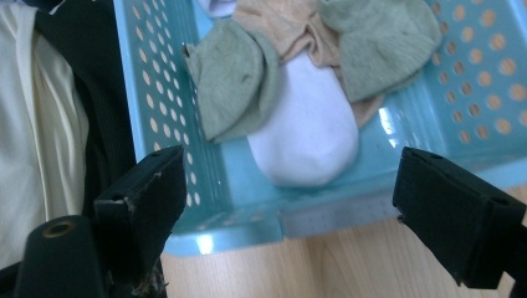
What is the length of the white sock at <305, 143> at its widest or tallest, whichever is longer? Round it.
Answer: Around 4 inches.
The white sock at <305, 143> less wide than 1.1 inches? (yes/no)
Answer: No.
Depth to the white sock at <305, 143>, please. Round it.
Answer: Around 8 inches.
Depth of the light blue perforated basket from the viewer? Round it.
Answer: Around 7 inches.
